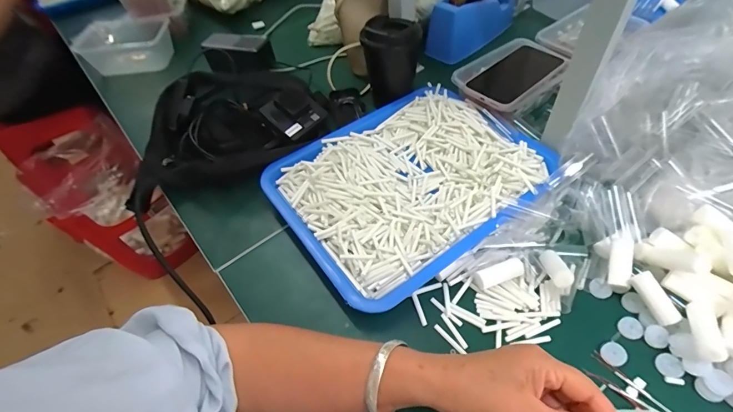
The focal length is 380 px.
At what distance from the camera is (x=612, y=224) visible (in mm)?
424

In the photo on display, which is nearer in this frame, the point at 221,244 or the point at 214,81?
the point at 221,244

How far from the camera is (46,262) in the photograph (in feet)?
4.178

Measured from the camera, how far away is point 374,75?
599mm

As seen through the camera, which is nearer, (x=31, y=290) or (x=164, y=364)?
(x=164, y=364)

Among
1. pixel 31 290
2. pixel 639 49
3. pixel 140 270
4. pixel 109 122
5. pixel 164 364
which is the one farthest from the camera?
pixel 31 290

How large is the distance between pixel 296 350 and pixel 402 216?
7.97 inches

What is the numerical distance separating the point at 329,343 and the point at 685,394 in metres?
0.322

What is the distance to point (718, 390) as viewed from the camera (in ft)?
1.070

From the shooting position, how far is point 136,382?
0.251 meters

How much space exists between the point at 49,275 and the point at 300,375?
1.397 metres

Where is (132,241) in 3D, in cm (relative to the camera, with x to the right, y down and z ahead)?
(-69.2, 10.5, 111.5)

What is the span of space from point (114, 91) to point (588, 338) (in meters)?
0.878

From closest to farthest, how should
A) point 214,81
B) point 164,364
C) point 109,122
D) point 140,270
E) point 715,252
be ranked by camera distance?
1. point 164,364
2. point 715,252
3. point 214,81
4. point 109,122
5. point 140,270

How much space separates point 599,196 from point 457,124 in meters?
0.205

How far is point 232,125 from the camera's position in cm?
55.2

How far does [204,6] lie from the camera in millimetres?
753

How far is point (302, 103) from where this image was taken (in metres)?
0.537

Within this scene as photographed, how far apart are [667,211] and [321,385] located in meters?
0.408

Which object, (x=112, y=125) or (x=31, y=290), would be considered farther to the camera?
(x=31, y=290)

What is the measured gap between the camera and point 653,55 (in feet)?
1.293

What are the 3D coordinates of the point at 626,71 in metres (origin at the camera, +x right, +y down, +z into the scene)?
(0.278, -0.144, 0.402)

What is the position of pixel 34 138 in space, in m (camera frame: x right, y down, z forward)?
(-0.925, -0.188, 1.049)
